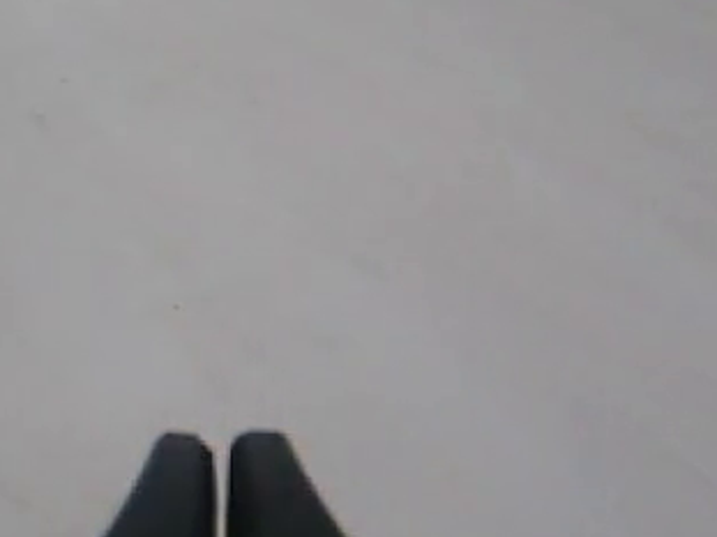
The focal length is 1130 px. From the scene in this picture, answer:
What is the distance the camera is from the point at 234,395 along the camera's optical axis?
0.308 meters

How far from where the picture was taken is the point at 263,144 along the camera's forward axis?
15.27 inches

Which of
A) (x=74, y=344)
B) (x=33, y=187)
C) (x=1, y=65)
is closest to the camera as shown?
(x=74, y=344)

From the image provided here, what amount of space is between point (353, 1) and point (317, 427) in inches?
8.43

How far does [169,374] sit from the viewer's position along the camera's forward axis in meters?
0.314

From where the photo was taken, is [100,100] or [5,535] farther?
[100,100]

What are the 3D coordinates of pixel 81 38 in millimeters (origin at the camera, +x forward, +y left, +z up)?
(442, 110, 92)

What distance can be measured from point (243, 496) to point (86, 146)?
0.308 metres

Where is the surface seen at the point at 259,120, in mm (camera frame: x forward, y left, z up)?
(398, 35, 52)

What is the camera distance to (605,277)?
1.102 feet

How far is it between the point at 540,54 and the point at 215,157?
0.413 ft

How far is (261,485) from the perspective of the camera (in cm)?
10.4

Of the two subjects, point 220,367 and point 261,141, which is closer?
point 220,367

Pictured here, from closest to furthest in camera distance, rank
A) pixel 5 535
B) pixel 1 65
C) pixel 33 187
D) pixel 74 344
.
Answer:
pixel 5 535
pixel 74 344
pixel 33 187
pixel 1 65

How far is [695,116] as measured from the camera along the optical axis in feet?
1.272

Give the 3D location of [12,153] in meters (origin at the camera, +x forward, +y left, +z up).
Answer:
(0.390, 0.122, 0.041)

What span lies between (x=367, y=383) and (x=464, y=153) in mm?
103

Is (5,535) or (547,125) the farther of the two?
(547,125)

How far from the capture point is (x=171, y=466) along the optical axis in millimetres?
106

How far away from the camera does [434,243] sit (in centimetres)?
34.9

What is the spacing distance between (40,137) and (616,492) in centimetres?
23.0

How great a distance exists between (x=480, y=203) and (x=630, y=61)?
0.307ft

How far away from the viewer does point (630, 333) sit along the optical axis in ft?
1.051
